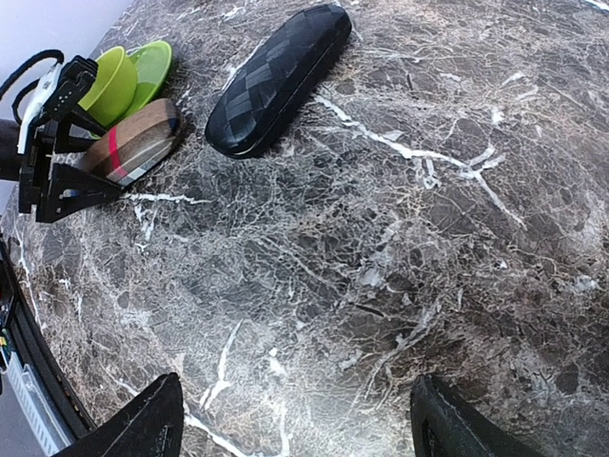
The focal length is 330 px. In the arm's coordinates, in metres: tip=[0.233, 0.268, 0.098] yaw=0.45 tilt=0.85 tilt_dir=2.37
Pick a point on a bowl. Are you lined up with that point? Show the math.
Bowl: at (108, 99)
Going straight down, the gripper lands at: (354, 369)
Offset right in the image ≈ -0.240 m
Offset up in the image ≈ 0.253 m
Image right, in the arm's axes = (cos(yaw), sin(yaw)) = (cos(0.45), sin(0.45)) = (0.900, 0.435)
Image up, in the arm's axes = (-sin(yaw), cos(yaw)) = (-0.435, 0.900)
Move = offset right × image right + offset up × image up = -0.240 × (0.900, 0.435) + 0.253 × (-0.435, 0.900) = (-0.326, 0.123) m
New position = tip + move = (0.233, 0.268) + (-0.326, 0.123) = (-0.093, 0.391) m
Distance to move = √((-0.326)² + 0.123²) = 0.348 m
Lined up (within 0.02 m)? 0.348 ≥ 0.02, so no
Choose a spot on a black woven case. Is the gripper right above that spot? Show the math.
Black woven case: at (271, 86)
Going straight down, the gripper lands at: (354, 369)
Offset right in the image ≈ -0.038 m
Offset up in the image ≈ 0.183 m
Image right, in the arm's axes = (cos(yaw), sin(yaw)) = (cos(0.45), sin(0.45)) = (0.900, 0.435)
Image up, in the arm's axes = (-sin(yaw), cos(yaw)) = (-0.435, 0.900)
Move = offset right × image right + offset up × image up = -0.038 × (0.900, 0.435) + 0.183 × (-0.435, 0.900) = (-0.114, 0.148) m
New position = tip + move = (0.233, 0.268) + (-0.114, 0.148) = (0.119, 0.416) m
Distance to move = √((-0.114)² + 0.148²) = 0.187 m
Lined up (within 0.02 m)? 0.187 ≥ 0.02, so no
